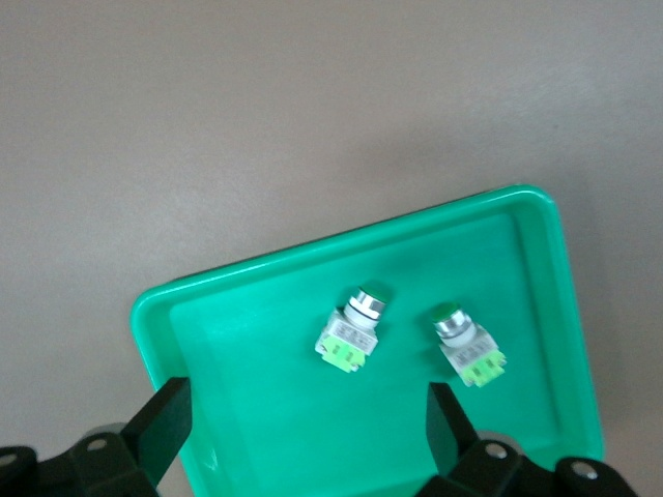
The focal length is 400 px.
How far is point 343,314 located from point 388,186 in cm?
10.6

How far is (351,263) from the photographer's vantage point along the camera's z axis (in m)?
0.33

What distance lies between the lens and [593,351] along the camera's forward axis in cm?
34.1

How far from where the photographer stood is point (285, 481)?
355 mm

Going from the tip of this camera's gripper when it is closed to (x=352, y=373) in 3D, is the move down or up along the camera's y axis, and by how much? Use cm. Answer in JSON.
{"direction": "down", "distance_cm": 4.0}

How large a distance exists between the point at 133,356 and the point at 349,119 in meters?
0.26

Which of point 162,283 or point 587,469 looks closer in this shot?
point 587,469

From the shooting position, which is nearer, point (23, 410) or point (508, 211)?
point (508, 211)

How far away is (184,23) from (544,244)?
0.32 metres

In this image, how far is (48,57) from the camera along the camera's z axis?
0.30 meters

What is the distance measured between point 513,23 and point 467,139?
0.298 ft

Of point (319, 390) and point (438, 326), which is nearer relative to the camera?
point (438, 326)

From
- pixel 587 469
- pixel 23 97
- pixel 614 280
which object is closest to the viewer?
pixel 587 469

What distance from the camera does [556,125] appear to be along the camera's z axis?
0.31 metres

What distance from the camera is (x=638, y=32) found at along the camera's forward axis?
302mm

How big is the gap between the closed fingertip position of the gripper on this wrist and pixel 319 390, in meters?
0.19

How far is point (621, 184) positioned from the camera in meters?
0.32

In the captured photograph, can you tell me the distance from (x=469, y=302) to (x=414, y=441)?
132mm

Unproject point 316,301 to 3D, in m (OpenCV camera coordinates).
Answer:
(-0.015, 0.040, 0.330)

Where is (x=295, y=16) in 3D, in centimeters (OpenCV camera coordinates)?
(-2.9, -17.7, 29.8)

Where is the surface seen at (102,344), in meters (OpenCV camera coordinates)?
(-0.195, 0.077, 0.334)

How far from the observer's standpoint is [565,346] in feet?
1.04

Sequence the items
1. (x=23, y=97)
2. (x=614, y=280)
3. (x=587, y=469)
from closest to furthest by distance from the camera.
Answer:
1. (x=587, y=469)
2. (x=23, y=97)
3. (x=614, y=280)

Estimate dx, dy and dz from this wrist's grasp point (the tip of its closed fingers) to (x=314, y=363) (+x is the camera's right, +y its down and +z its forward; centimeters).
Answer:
(-0.7, 3.1, 17.4)

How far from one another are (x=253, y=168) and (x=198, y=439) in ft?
0.76

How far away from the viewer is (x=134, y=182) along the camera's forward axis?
315 millimetres

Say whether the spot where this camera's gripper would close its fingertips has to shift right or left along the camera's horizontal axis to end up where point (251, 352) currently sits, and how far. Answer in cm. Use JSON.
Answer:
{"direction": "left", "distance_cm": 6.0}
